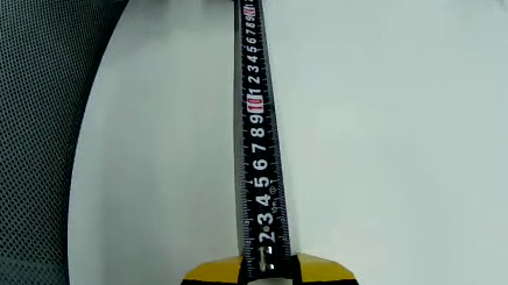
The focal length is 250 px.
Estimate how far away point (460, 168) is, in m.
0.138
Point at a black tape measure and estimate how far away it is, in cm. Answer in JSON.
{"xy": [261, 201], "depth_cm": 12.6}
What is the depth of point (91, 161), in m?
0.152
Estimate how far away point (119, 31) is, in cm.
21.0
